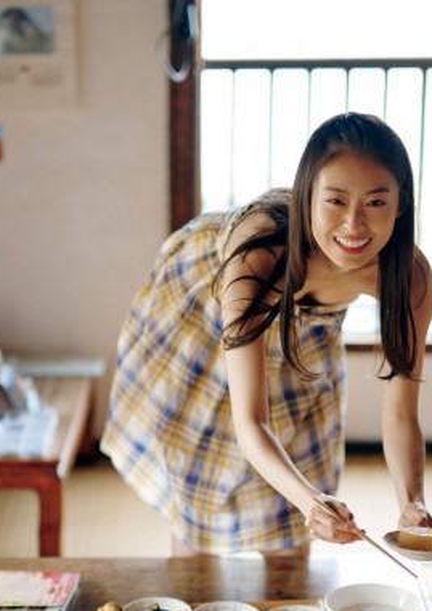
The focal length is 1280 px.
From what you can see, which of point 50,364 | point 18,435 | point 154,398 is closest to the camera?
point 154,398

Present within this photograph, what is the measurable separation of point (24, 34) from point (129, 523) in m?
1.59

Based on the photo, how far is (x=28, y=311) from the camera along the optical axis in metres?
4.27

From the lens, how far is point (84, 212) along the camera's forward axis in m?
4.21

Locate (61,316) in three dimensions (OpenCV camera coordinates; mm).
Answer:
(-517, 38, 4276)

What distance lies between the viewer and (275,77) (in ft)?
13.9

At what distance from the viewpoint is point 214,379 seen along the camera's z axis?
2.47 metres

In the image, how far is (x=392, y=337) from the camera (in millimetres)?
2109

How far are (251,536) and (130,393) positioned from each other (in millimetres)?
385

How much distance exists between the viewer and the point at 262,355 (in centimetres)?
211

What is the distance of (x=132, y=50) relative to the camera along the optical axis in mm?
4136

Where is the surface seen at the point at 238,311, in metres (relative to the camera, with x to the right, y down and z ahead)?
(0.04, 0.01, 2.10)

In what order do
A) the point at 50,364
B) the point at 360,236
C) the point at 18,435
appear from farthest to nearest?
the point at 50,364
the point at 18,435
the point at 360,236

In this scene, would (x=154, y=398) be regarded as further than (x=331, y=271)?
Yes

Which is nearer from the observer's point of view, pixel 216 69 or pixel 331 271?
pixel 331 271

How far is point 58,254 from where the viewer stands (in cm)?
423

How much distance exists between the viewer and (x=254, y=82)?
4254mm

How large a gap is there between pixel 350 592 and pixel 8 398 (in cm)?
171

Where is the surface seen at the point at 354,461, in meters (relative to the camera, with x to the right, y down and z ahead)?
(0.46, 0.52, 4.26)

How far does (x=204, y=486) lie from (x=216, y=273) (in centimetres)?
42

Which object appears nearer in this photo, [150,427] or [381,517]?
[150,427]

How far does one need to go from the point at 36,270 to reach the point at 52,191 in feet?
0.88

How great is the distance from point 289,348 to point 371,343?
2137 mm
